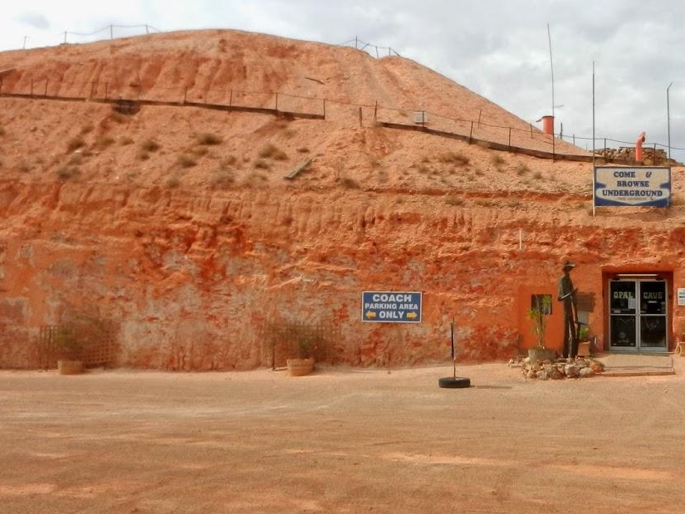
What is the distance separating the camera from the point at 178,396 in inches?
775

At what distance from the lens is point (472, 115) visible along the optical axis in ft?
156

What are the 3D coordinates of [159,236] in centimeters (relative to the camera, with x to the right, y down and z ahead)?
(-591, -72, 2872)

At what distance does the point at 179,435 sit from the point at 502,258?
49.8 ft

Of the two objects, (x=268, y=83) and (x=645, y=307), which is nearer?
(x=645, y=307)

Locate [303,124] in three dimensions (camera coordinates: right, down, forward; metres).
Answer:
(-1.57, -5.57, 35.37)

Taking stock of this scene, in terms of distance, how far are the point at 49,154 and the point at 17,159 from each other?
3.62 ft

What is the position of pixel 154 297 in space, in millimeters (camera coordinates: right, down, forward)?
(-5892, 1252, 27925)

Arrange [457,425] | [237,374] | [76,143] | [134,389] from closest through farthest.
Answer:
[457,425]
[134,389]
[237,374]
[76,143]

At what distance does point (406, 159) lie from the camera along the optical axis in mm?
30957

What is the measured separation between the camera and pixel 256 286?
89.9ft

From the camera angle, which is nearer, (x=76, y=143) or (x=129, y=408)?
(x=129, y=408)

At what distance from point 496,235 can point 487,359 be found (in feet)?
13.3

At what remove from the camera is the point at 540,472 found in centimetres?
1009

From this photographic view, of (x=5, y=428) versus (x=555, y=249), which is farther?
(x=555, y=249)

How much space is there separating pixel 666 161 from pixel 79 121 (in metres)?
23.9

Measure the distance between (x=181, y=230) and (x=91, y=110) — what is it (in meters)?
10.4

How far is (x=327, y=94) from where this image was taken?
4640cm

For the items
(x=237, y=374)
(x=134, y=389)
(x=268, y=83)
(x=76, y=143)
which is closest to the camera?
(x=134, y=389)

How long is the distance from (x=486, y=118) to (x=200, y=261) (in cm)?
2494

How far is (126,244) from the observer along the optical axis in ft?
94.6

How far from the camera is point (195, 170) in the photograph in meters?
31.0

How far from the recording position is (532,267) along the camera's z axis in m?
26.0
